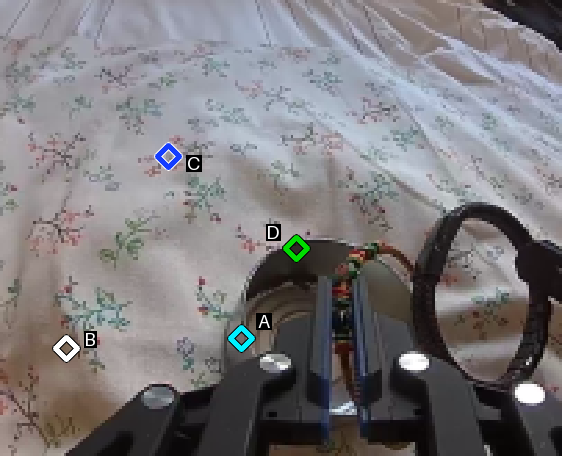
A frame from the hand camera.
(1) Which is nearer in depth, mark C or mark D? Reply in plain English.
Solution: Between mark D and mark C, the nearer to the camera turns out to be mark D.
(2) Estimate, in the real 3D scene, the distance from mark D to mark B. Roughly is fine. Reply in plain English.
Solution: The 3D distance between mark D and mark B comes to 137 mm.
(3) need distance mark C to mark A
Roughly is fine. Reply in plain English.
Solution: The real-world distance between mark C and mark A is approximately 166 mm.
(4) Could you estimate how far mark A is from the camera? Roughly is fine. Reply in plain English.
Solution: The distance between the lens and mark A is 165 mm.
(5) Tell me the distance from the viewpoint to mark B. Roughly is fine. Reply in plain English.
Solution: As far as I can tell, mark B is 166 mm from the camera.
